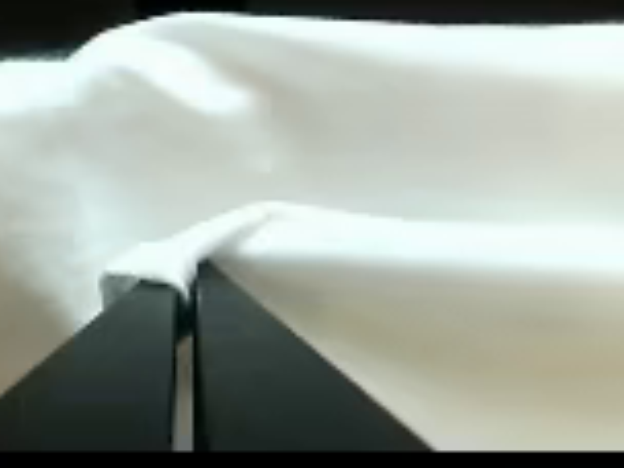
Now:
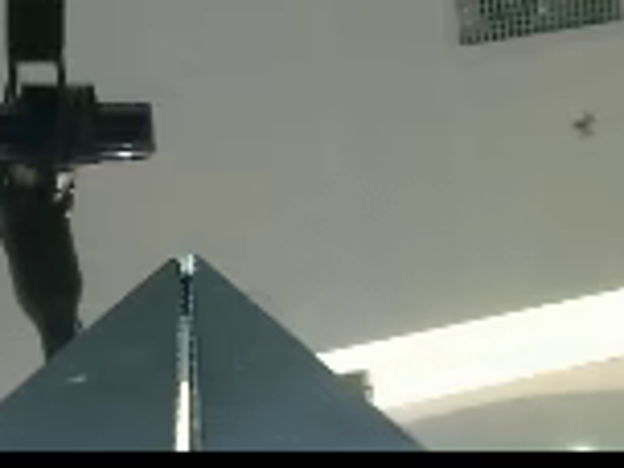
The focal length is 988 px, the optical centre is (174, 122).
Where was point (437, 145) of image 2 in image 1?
out of view
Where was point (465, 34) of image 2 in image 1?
out of view
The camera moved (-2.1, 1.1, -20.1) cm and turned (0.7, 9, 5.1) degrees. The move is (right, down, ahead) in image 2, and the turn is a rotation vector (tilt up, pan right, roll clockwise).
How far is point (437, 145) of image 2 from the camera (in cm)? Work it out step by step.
Same point in image 1: out of view, so can't triangulate
Depth ≈ 42.0 cm
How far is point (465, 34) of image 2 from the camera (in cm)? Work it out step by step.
Same point in image 1: out of view, so can't triangulate
Depth ≈ 41.9 cm
